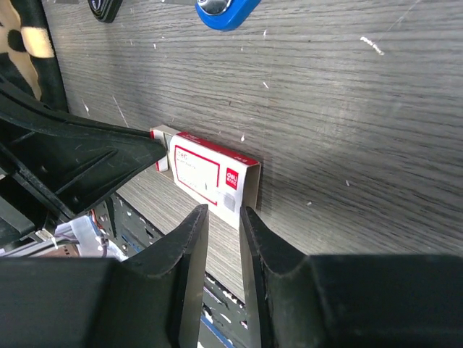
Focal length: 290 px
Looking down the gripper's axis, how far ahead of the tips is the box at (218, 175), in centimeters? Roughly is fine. Around 2 centimeters to go.
